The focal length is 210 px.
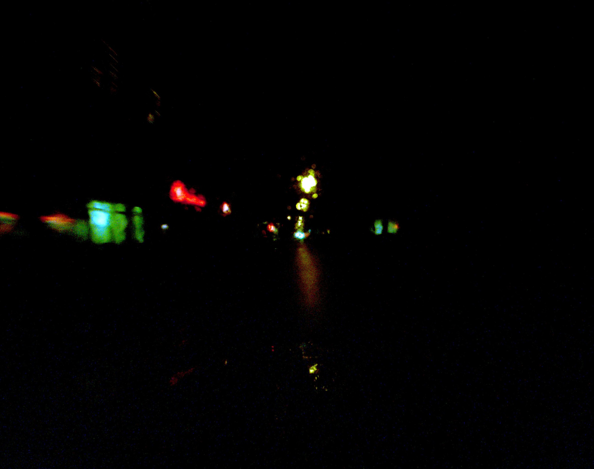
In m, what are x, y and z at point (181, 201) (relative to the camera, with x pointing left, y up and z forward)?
(7.10, 2.15, 12.67)

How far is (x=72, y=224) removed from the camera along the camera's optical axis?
8.73 meters

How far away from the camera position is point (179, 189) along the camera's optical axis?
12.3m

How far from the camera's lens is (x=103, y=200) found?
31.2 feet

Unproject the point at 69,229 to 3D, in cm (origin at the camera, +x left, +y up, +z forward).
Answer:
(916, 28, 835)

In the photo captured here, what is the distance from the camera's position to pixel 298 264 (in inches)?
428

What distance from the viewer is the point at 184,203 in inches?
516

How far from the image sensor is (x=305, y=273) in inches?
337

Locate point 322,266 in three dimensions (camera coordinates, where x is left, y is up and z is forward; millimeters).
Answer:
(-1168, -1420, 9980)

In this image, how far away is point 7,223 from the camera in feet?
22.3

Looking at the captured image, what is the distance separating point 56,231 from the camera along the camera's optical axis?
7975 mm

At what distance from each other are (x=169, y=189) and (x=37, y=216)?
619 centimetres

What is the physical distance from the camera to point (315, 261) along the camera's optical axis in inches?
455

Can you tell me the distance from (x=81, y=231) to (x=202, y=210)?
23.3 ft
